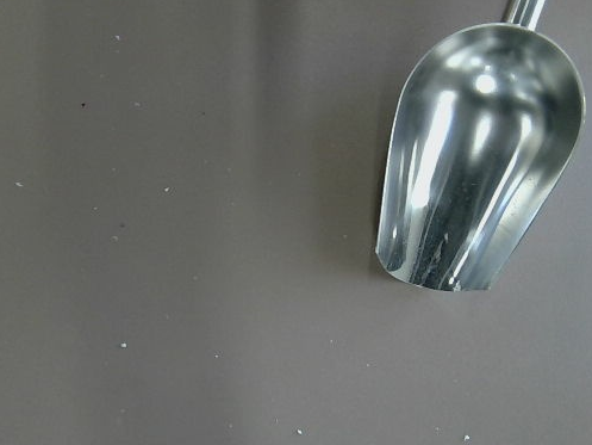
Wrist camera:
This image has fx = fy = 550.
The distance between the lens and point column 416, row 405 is 0.336 m.
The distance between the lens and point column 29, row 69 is 0.325 m.
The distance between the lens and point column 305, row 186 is 0.331 m.
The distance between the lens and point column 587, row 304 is 0.337 m.
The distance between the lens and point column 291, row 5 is 0.329 m.
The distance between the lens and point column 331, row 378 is 0.334 m.
